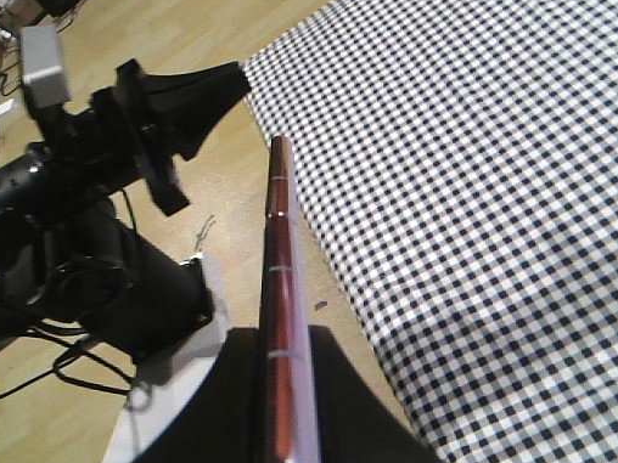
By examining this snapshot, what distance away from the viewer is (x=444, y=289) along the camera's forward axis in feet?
2.305

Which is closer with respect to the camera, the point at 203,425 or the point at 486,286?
the point at 203,425

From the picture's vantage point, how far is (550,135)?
0.836 meters

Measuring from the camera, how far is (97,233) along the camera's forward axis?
0.454m

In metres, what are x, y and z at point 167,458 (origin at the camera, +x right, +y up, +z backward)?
(-0.017, -0.028, -0.073)

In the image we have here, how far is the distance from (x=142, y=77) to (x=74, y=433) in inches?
52.59

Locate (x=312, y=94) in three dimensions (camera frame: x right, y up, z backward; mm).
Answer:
(7, 254, -1108)

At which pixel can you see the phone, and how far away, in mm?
(281,254), 114 mm

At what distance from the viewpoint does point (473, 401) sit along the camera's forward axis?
624 mm

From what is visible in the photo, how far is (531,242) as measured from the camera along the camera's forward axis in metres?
0.767

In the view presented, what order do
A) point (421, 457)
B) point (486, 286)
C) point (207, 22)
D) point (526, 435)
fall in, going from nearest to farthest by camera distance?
1. point (421, 457)
2. point (526, 435)
3. point (486, 286)
4. point (207, 22)

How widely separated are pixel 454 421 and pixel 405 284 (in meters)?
0.171

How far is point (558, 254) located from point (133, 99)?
54.6cm

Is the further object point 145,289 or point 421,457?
point 145,289

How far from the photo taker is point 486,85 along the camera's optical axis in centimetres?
93.3

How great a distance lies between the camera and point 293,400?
94 mm

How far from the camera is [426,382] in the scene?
25.90 inches

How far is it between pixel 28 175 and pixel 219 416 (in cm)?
39.3
